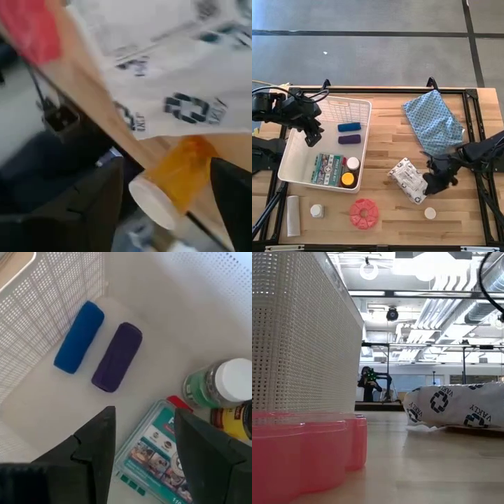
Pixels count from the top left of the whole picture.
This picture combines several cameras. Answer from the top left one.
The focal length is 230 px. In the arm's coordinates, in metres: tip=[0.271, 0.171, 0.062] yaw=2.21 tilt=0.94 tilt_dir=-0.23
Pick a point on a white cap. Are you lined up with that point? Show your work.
White cap: at (155, 203)
Where the gripper would land, going straight down: (243, 99)
Error right in the image ≈ -0.007 m
Error up in the image ≈ -0.062 m
Image right, in the arm's axes = (cos(yaw), sin(yaw)) = (cos(2.21), sin(2.21)) = (-0.597, 0.803)
Image up, in the arm's axes = (-sin(yaw), cos(yaw)) = (-0.803, -0.597)
Move = error right × image right + error up × image up = -0.007 × (-0.597, 0.803) + (-0.062) × (-0.803, -0.597) = (0.054, 0.031) m
New position = tip + move = (0.271, 0.171) + (0.054, 0.031) = (0.325, 0.202) m
Distance to move = √(0.054² + 0.031²) = 0.062 m
Lined up (within 0.02 m)? 0.062 ≥ 0.02, so no
